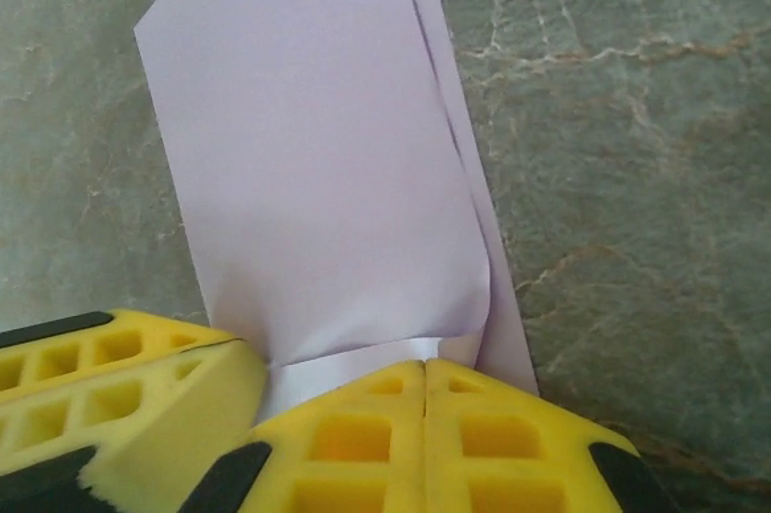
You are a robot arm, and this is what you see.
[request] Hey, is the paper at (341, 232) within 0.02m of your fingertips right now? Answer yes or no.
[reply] no
